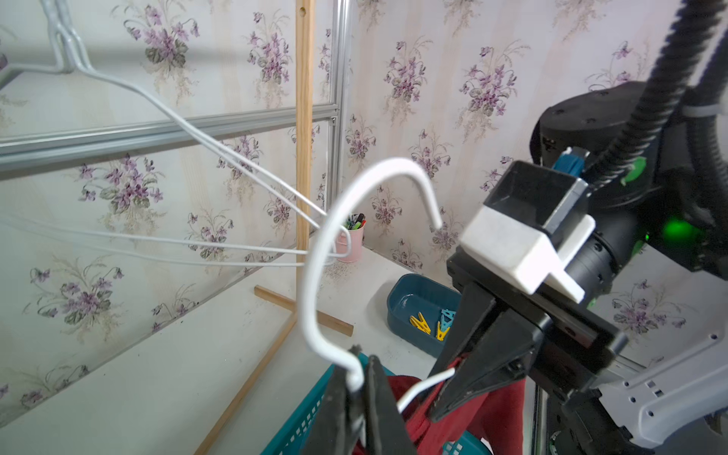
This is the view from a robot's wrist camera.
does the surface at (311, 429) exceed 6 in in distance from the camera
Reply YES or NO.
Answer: NO.
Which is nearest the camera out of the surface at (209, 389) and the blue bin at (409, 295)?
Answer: The surface at (209, 389).
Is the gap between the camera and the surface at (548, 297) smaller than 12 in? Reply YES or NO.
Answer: YES.
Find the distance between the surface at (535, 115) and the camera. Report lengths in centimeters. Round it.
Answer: 56 cm.
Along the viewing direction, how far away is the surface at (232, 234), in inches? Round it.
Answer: 27 in.
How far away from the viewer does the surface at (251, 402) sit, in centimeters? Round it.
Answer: 46 cm.
